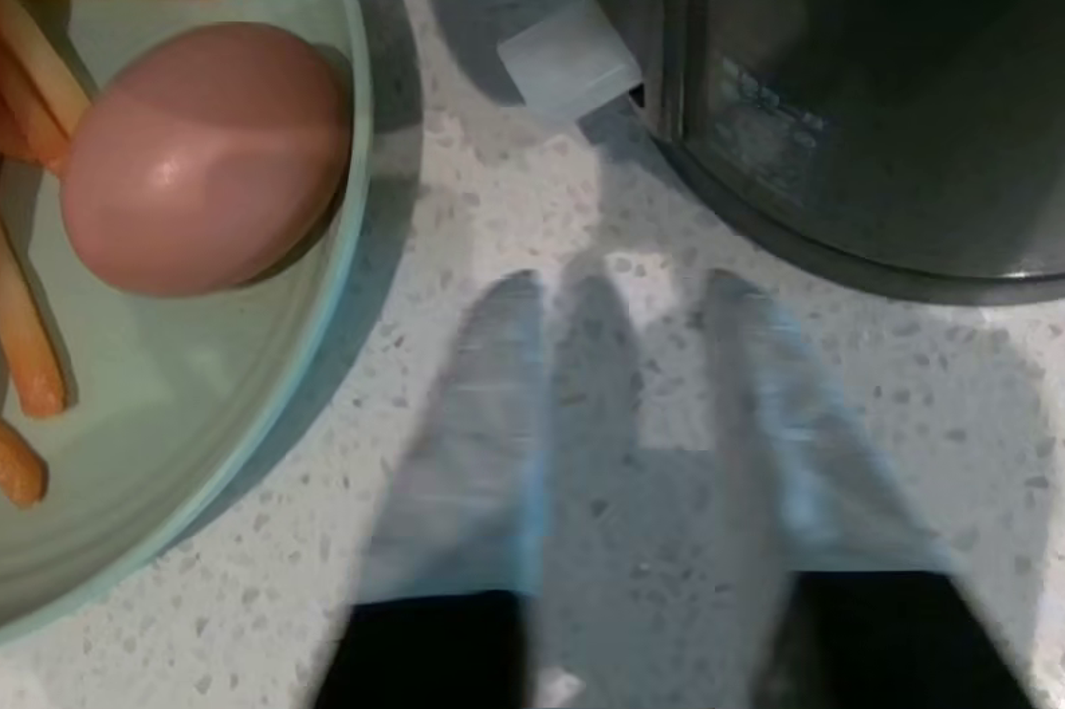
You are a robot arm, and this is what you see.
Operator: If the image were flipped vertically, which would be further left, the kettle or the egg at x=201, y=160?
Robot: the egg
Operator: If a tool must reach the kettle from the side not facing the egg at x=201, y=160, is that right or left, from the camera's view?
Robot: right
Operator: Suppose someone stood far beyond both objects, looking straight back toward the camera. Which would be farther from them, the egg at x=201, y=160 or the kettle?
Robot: the kettle
